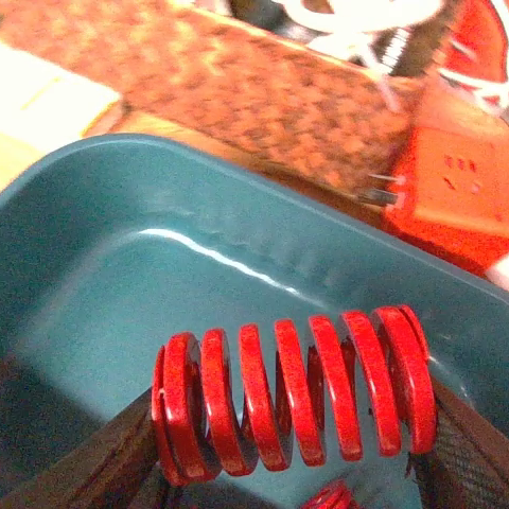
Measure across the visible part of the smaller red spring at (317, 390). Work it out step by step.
Actual span ≈ 5.0 cm
Endpoints: (152, 413), (429, 376)
Span in pixels = √((429 - 152)² + (413 - 376)²) = 279 px
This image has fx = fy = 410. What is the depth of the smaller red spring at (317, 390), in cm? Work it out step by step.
Depth = focal length × actual span / span in pixels = 410 × 5.0 / 279 = 7.3 cm
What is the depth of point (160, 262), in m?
0.221
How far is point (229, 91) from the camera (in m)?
0.219
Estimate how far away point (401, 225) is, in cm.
21.2
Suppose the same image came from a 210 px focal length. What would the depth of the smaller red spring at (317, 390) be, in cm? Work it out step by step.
Depth = focal length × actual span / span in pixels = 210 × 5.0 / 279 = 3.8 cm
